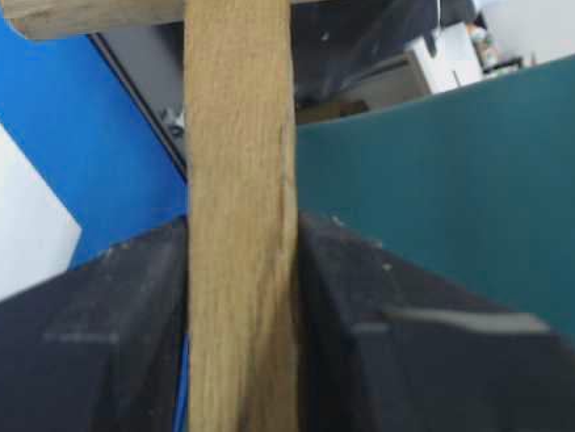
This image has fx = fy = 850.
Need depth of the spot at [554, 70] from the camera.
59.5 centimetres
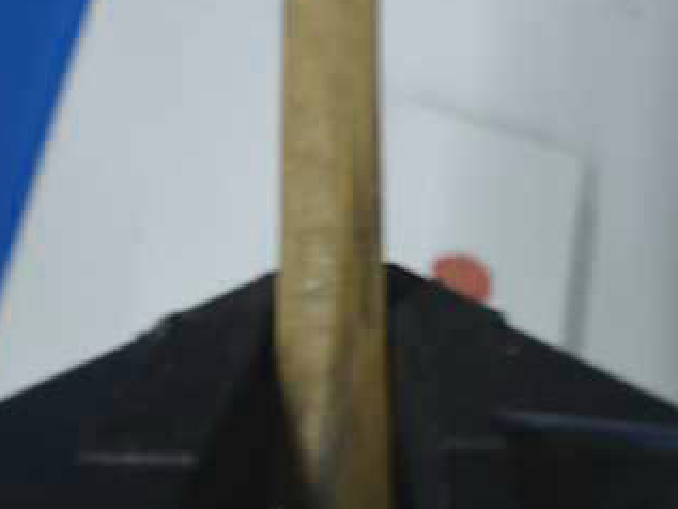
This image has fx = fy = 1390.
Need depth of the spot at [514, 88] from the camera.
40.5 centimetres
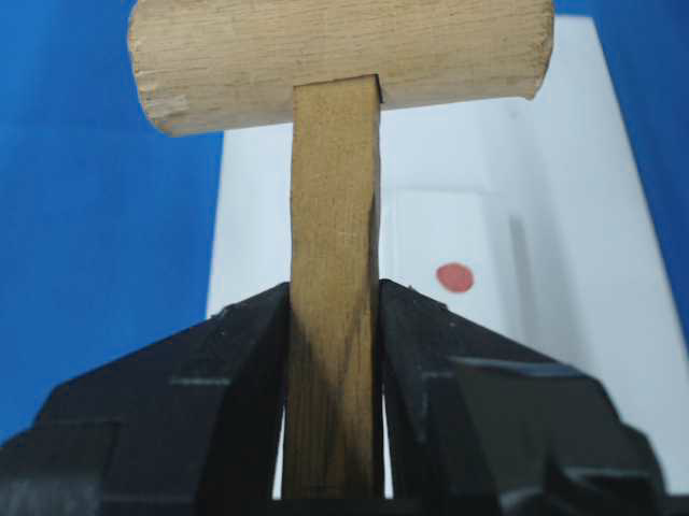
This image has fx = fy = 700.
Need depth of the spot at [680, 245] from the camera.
35.0 centimetres
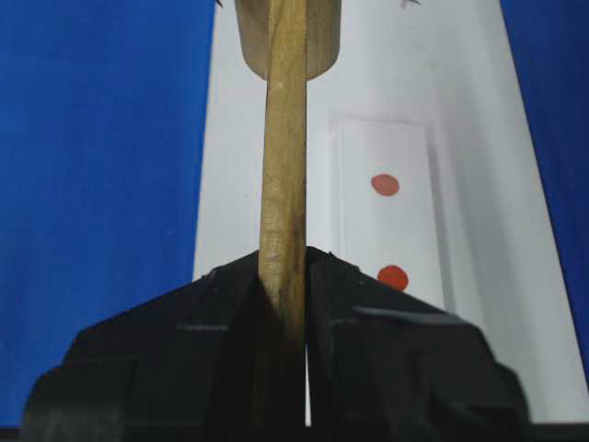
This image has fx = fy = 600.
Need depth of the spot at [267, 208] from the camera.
13.2 centimetres
